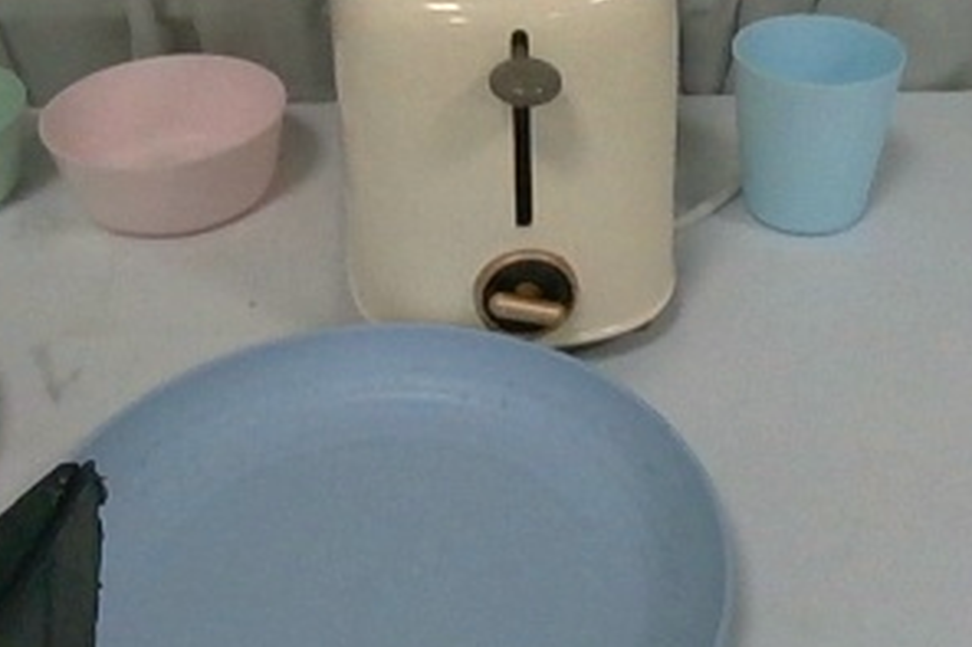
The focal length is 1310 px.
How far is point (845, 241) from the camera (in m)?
0.603
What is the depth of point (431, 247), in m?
0.493
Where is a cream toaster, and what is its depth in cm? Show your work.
Position in the image: (510, 70)
Endpoints: (336, 87), (674, 87)
Size in pixels = 674 − 336 = 338 px
Actual size ≈ 12.6 cm
Depth = focal length × actual size / size in pixels = 1310 × 12.6 / 338 = 48.8 cm
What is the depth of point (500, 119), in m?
0.465
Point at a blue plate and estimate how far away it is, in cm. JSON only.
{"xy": [415, 612], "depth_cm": 41.2}
